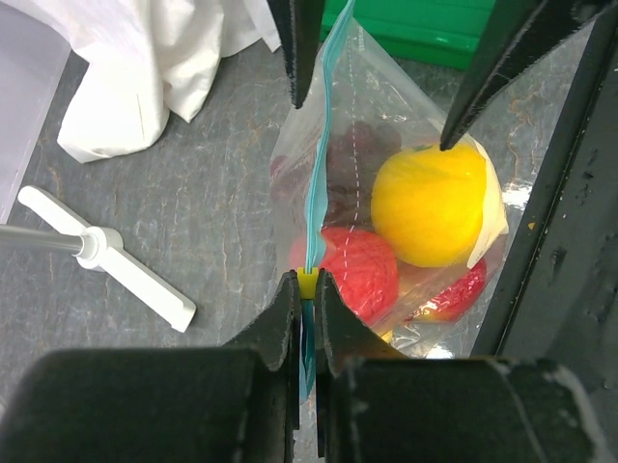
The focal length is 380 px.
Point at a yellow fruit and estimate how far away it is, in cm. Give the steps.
Pixel: (428, 195)
Opposite edges: (428, 147), (428, 266)
Apparent size = 266 - 147 = 119 px
Physical size ≈ 7.0 cm
Depth = focal length * physical size / apparent size = 380 * 7.0 / 119 = 22.4 cm
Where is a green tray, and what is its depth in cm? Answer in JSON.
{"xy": [430, 31], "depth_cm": 31.5}
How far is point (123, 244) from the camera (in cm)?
50.2
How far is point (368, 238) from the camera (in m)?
0.224
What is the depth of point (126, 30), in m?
0.382
